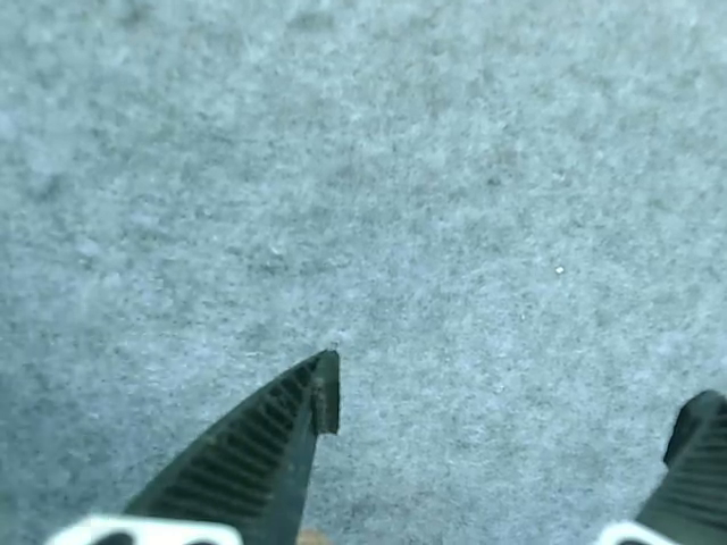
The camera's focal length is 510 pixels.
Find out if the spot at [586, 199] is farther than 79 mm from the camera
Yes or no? Yes
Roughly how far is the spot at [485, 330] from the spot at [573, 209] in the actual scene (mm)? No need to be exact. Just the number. 44
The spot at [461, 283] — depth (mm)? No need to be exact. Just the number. 150
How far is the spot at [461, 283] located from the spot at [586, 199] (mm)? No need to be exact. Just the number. 44
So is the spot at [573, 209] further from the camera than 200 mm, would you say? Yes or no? No
